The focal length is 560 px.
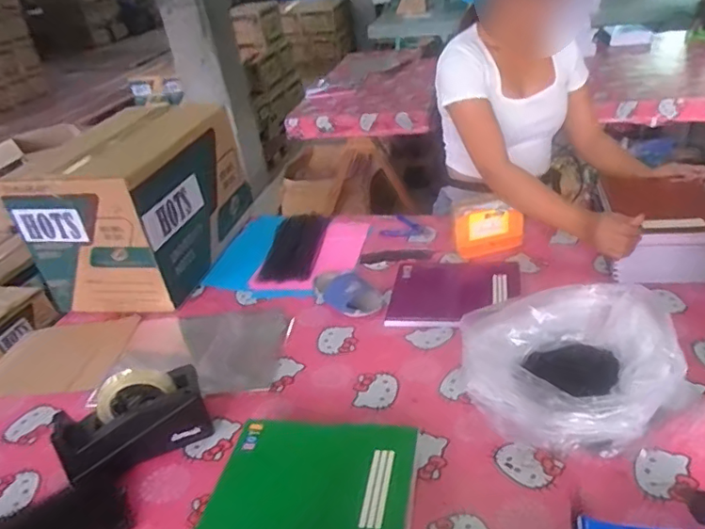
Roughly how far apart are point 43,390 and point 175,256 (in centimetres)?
34.3

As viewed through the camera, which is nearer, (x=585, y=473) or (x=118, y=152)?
(x=585, y=473)

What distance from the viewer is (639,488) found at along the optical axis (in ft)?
2.226

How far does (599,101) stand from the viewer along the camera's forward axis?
2341mm

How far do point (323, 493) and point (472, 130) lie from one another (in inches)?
34.43

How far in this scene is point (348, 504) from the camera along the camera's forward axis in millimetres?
678

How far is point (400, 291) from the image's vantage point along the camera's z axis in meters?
1.139

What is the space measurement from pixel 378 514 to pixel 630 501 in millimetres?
315

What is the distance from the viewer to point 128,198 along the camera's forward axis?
3.534 ft

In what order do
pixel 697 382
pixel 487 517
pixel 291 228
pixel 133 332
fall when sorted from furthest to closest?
pixel 291 228 → pixel 133 332 → pixel 697 382 → pixel 487 517

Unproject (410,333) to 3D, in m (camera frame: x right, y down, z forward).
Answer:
(0.111, 0.129, 1.030)

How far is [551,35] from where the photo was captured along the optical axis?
124.2cm

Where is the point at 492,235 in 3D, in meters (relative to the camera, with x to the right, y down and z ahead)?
(0.319, -0.064, 1.241)

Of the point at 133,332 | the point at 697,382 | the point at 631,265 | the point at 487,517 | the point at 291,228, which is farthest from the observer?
the point at 291,228

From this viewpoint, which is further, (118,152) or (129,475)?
(118,152)

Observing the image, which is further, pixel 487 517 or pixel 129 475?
pixel 129 475

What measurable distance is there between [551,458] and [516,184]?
2.210 ft

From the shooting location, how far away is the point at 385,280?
1.178m

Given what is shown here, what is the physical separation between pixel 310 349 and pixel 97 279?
491 mm

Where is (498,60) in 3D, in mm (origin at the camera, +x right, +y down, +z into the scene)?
(337, -467, 1272)

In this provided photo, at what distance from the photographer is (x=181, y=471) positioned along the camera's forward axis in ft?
2.733

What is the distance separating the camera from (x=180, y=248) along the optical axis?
4.043 ft

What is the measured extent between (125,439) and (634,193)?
114.0 cm
